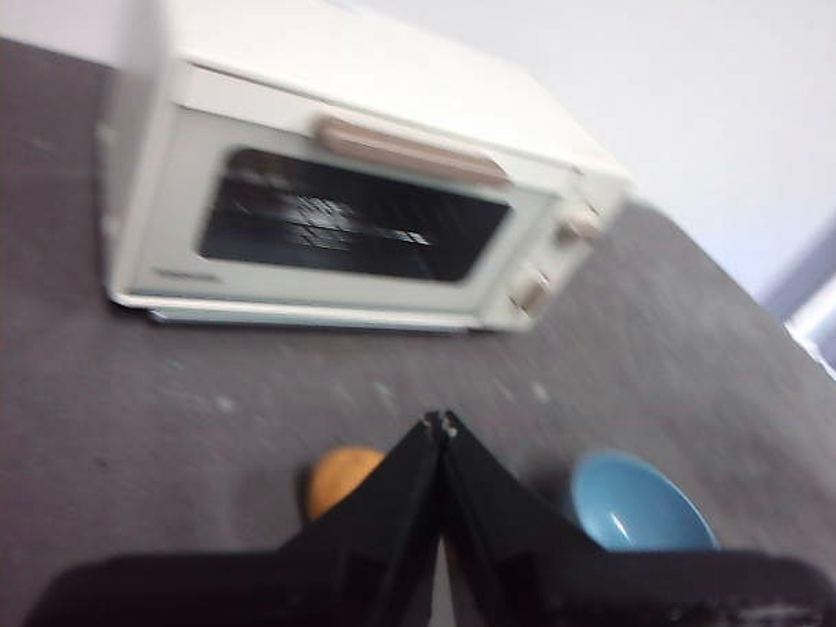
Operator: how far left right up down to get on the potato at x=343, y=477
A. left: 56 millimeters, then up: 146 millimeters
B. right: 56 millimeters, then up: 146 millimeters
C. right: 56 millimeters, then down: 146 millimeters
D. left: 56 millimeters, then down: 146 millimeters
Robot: D.
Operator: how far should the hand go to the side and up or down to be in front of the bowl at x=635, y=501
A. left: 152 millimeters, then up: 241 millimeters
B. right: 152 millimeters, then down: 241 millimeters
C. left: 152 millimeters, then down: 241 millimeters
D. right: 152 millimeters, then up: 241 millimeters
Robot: B.
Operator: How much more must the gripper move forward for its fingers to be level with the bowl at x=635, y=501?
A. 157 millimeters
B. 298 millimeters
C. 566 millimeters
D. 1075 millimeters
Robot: B.
